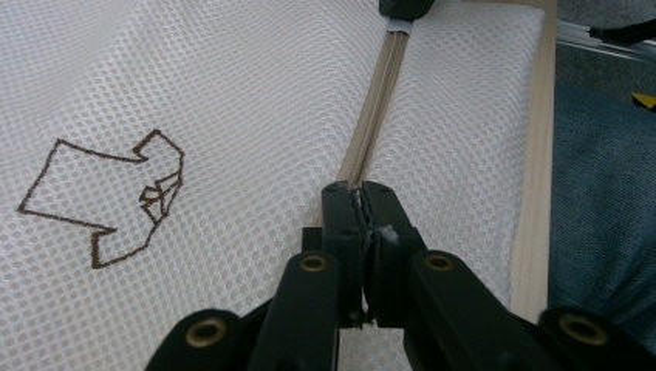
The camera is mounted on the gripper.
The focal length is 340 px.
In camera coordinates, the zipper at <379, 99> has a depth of 16.5 cm.
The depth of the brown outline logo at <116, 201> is 14.4 cm.
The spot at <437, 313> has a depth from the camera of 5.9 cm.
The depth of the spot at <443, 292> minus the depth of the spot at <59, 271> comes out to -7.0 cm.
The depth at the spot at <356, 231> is 8.2 cm.
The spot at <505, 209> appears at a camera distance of 14.7 cm.
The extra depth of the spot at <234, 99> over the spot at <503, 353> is 11.9 cm.
